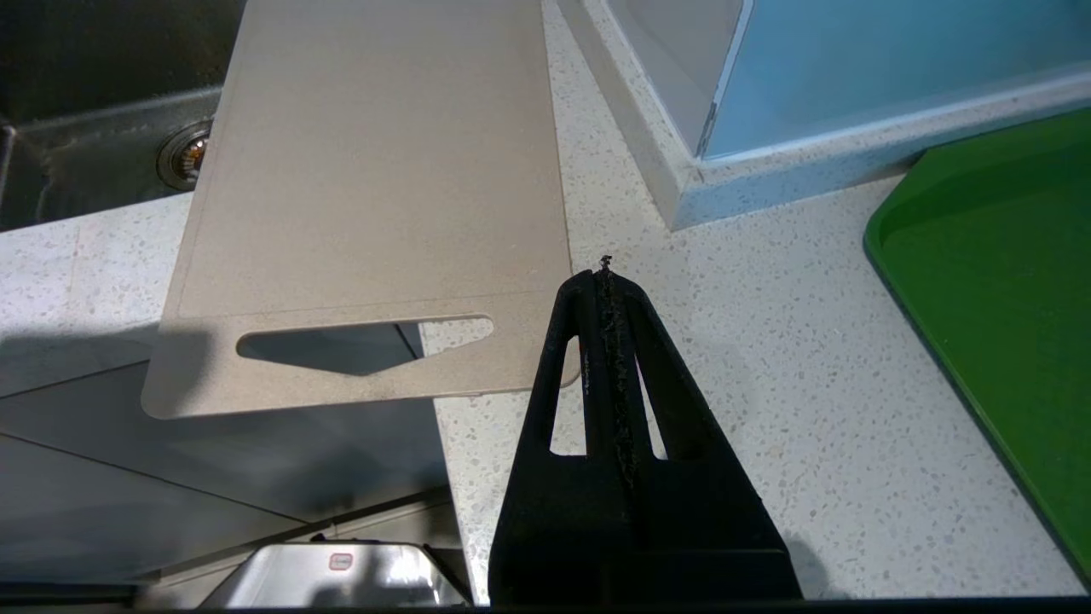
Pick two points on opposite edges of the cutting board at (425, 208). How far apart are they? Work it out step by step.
Real size ≈ 24.8 cm
Opposite edges: (192, 208), (562, 208)
Size in pixels = 562 − 192 = 370 px
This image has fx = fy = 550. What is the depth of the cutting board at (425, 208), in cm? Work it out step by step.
Distance from the camera = focal length × real size ÷ size in pixels = 550 × 24.8 ÷ 370 = 36.9 cm
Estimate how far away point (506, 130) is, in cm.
39.0
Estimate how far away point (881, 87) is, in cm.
30.9
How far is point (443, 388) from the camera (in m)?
0.307
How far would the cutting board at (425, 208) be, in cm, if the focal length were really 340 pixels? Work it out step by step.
Distance from the camera = focal length × real size ÷ size in pixels = 340 × 24.8 ÷ 370 = 22.8 cm
